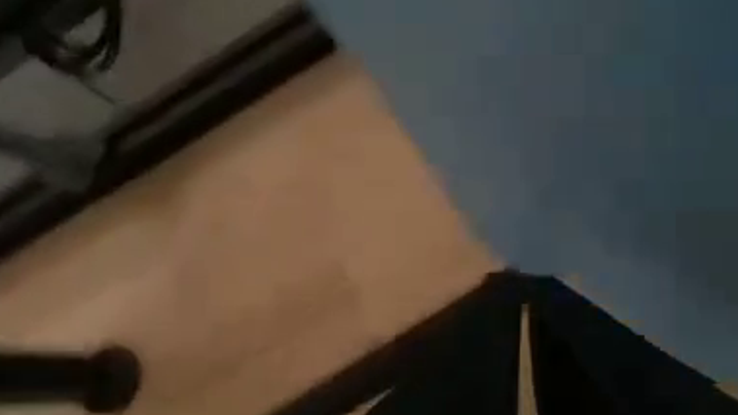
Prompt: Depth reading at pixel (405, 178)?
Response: 25.1cm

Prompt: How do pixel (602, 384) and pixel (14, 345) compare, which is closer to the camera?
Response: pixel (602, 384)

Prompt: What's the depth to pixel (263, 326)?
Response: 26.1cm

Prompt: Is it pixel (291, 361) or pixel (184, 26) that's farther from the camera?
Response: pixel (184, 26)

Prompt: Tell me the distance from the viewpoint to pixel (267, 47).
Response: 27.3cm

